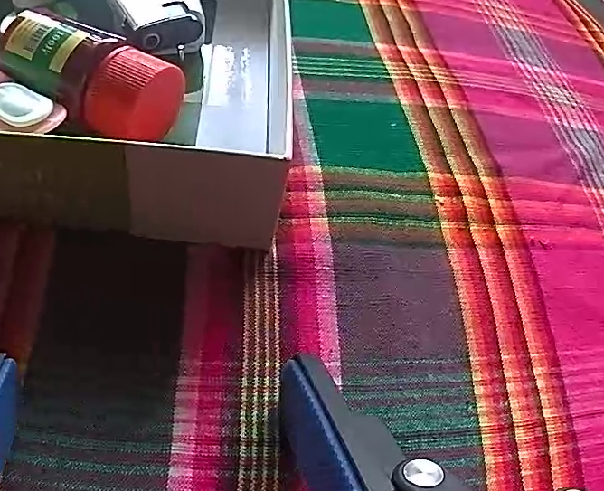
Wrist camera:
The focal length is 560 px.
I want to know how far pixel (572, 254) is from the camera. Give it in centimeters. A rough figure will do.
17 cm, roughly.

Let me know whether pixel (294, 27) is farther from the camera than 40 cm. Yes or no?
No.

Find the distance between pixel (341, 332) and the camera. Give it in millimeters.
The depth is 143 mm.

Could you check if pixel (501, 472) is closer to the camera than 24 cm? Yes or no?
Yes.

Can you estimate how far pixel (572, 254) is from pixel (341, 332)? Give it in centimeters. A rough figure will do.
Around 9 cm.

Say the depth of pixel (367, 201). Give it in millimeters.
It's about 171 mm away.

